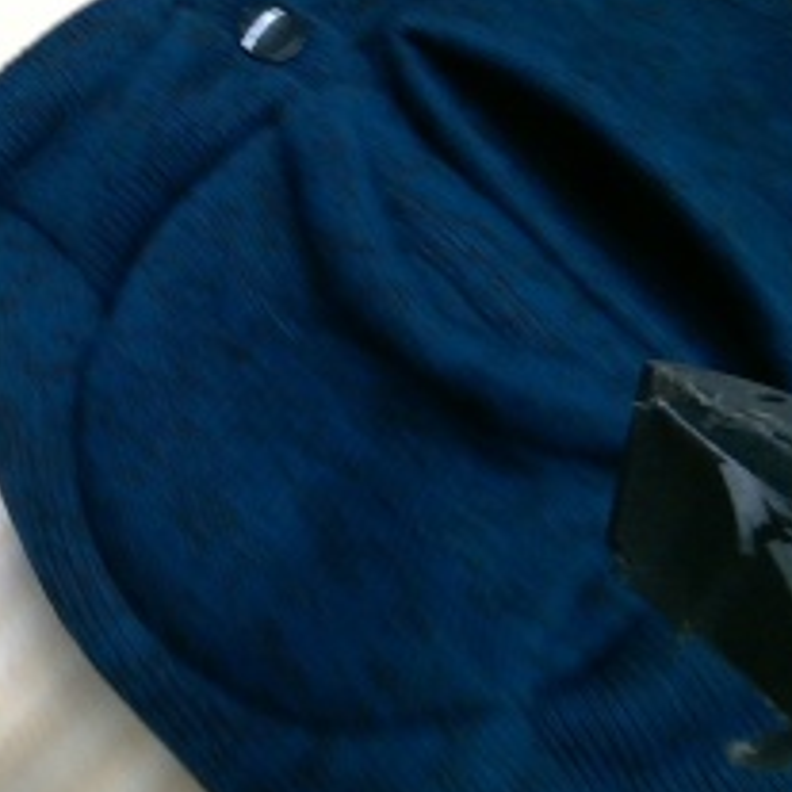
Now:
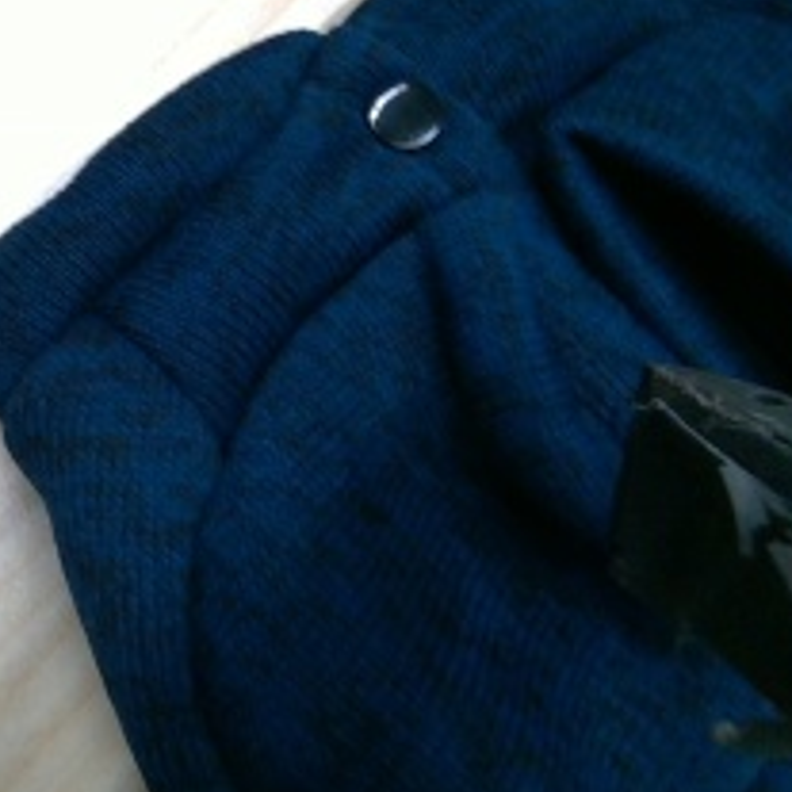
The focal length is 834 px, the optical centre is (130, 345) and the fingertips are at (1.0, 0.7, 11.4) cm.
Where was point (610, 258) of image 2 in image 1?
[450, 138]
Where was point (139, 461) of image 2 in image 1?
[30, 314]
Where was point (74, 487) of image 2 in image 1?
out of view
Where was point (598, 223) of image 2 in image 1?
[437, 109]
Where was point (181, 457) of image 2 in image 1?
[66, 309]
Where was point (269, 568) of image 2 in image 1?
[143, 396]
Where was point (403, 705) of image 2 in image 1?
[260, 502]
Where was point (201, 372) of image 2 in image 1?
[82, 239]
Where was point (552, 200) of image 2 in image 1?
[399, 94]
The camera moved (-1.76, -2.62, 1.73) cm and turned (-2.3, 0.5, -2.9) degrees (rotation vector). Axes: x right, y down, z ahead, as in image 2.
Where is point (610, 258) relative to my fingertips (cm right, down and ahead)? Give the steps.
Same point in image 1: (450, 138)
Lens distortion: small
With the camera's turn undone = (450, 138) rotated by (2.3, -0.5, 2.9) degrees = (456, 119)
Parallax in x = 456 - 610 = -154 px
Pixels from centre = 456 - 130 = 326 px
Depth = (focal length * move right - pixels from centre * move ahead) / parallax = (834 * (-1.76) - 326 * 1.73) / (-154) = (-1467.84 - 563.98) / (-154) = -2031.82 / (-154) = 13.2 cm
Right of the camera = (x - centre x) * depth / focal length = (610 - 130) * 13.2 / 834 = 7.6 cm
Down from the camera = (y - centre y) * depth / focal length = (258 - 345) * 13.2 / 834 = -1.4 cm
Offset = (right, down, depth) - fingertips = (7.6, -1.4, 13.2) - (1.0, 0.7, 11.4) = (6.6, -2.1, 1.8) cm
Is that point where the fingertips would close? no
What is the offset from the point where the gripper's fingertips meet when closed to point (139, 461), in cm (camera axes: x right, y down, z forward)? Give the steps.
Same point in image 1: (30, 314)
Lens distortion: small
With the camera's turn undone = (30, 314) rotated by (2.3, -0.5, 2.9) degrees = (25, 275)
Parallax in y = 275 - 461 = -186 px
Pixels from centre = 275 - 345 = -70 px
Depth = (focal length * move down - pixels from centre * move ahead) / parallax = (834 * (-2.62) - (-70) * 1.73) / (-186) = (-2185.08 - (-121.1)) / (-186) = -2063.98 / (-186) = 11.1 cm
Right of the camera = (x - centre x) * depth / focal length = (139 - 130) * 11.1 / 834 = 0.1 cm
Down from the camera = (y - centre y) * depth / focal length = (461 - 345) * 11.1 / 834 = 1.5 cm
Offset = (right, down, depth) - fingertips = (0.1, 1.5, 11.1) - (1.0, 0.7, 11.4) = (-0.9, 0.8, -0.3) cm
Is that point where the fingertips would close? yes
